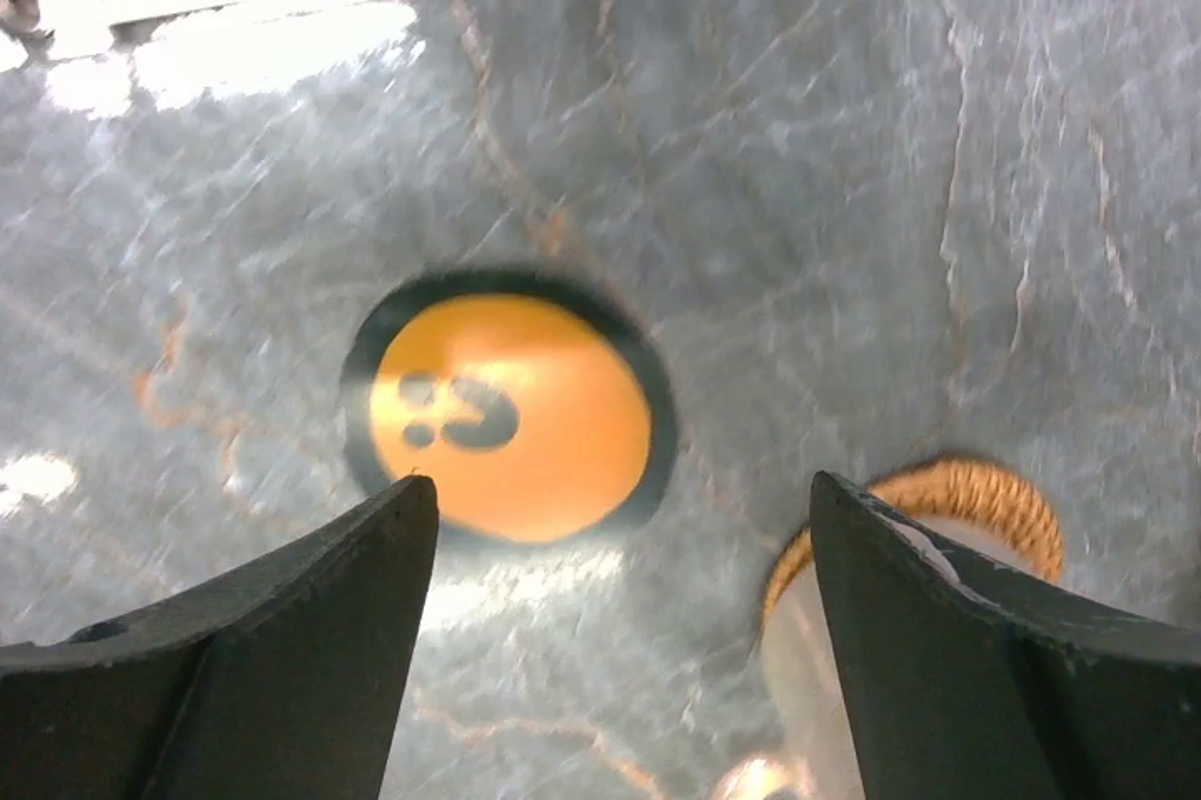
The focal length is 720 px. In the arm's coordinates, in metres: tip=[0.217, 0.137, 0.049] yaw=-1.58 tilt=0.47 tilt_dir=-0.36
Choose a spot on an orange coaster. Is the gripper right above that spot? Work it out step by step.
Orange coaster: at (958, 487)
Where the gripper would land: (592, 407)
Error right in the image ≈ 0.106 m
Error up in the image ≈ -0.033 m
Image right, in the arm's axes = (cos(yaw), sin(yaw)) = (cos(-1.58), sin(-1.58)) = (-0.009, -1.000)
Image up, in the arm's axes = (-sin(yaw), cos(yaw)) = (1.000, -0.009)
Move = error right · image right + error up · image up = 0.106 · (-0.009, -1.000) + (-0.033) · (1.000, -0.009) = (-0.034, -0.106) m
Target = tip + move = (0.217, 0.137) + (-0.034, -0.106) = (0.183, 0.031) m
Length of the move = √((-0.034)² + (-0.106)²) = 0.111 m
Lined up (within 0.02 m)? 0.111 ≥ 0.02, so no
